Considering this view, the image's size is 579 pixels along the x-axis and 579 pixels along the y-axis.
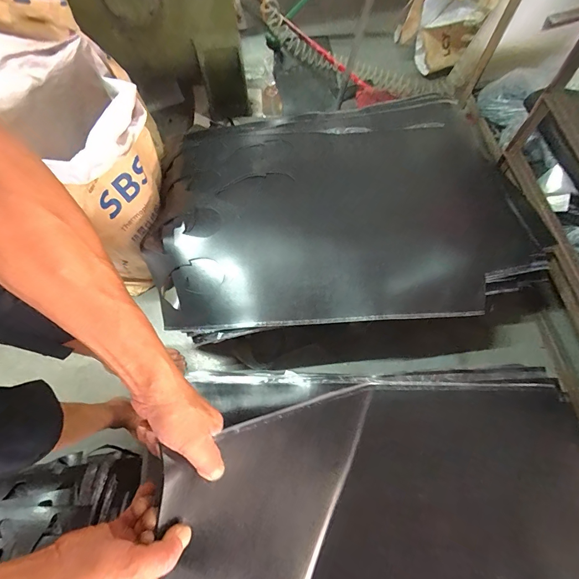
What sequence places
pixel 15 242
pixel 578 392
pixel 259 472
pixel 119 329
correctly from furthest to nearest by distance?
pixel 578 392
pixel 259 472
pixel 119 329
pixel 15 242

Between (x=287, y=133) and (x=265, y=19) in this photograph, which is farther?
(x=265, y=19)

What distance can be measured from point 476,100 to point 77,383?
1.52m

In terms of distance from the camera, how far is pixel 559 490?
630mm

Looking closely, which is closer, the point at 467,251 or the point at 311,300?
the point at 311,300

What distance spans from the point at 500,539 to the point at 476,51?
4.485ft

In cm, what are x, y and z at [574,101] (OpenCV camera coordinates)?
(72.2, -47.7, 85.7)

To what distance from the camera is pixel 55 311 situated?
0.30 meters

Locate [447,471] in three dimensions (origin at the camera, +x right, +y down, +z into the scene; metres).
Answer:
(0.319, 0.368, 0.682)

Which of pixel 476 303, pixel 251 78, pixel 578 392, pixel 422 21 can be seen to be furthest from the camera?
pixel 251 78

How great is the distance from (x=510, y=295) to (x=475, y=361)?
256 millimetres

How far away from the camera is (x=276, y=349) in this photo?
40.08 inches

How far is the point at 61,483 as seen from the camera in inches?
29.16

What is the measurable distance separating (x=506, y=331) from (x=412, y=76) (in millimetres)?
1106

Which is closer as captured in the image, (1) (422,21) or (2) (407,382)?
(2) (407,382)

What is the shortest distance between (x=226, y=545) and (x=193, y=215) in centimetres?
74.5

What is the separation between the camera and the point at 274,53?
5.216ft

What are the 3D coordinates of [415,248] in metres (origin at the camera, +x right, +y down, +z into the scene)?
(0.342, -0.110, 0.914)

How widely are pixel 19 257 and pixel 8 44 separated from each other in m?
0.73

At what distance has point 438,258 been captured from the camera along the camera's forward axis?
0.92 m

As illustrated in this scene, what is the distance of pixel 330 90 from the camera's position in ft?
4.43

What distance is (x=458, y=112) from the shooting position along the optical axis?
1.00 meters

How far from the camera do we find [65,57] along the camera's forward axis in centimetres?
76.7
